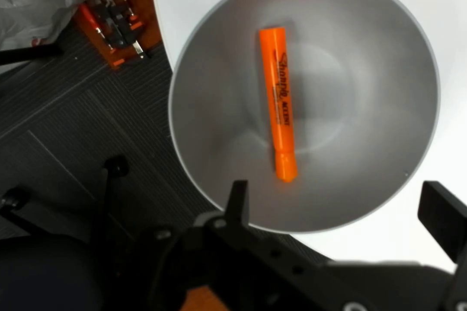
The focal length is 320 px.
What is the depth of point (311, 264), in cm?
8.8
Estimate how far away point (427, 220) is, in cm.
15.1
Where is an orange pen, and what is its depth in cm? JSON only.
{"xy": [273, 35], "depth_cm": 21.5}
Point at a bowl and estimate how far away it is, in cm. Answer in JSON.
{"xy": [362, 64], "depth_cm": 23.8}
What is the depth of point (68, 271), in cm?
69.8
